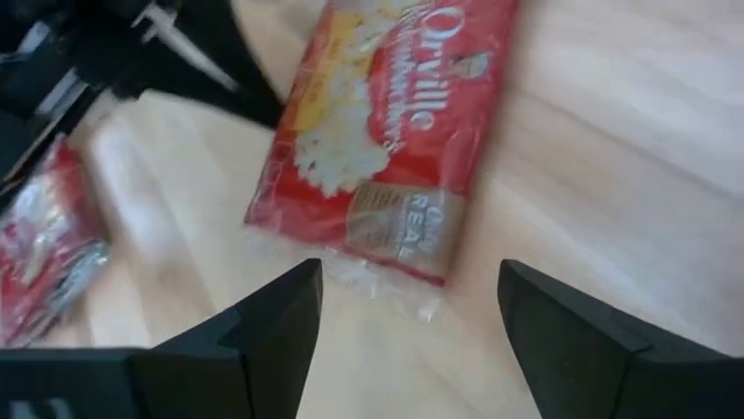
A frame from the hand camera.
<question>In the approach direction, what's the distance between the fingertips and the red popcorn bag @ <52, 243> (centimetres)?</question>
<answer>It's 13.4 centimetres.</answer>
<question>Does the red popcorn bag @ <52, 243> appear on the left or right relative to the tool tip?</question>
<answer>Left, no doubt.</answer>
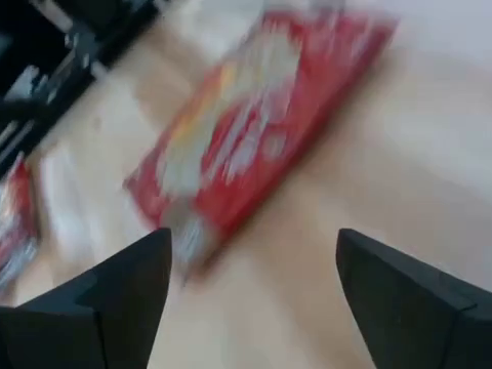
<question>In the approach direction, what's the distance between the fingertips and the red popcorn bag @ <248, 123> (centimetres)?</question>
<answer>It's 7.8 centimetres.</answer>
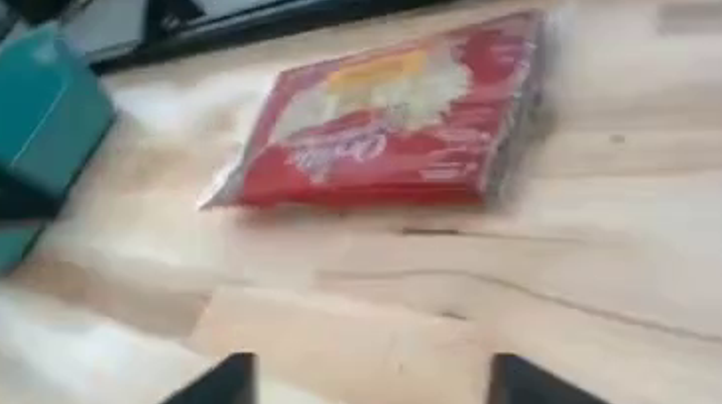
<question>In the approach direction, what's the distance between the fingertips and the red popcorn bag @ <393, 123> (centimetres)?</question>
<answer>It's 20.5 centimetres.</answer>
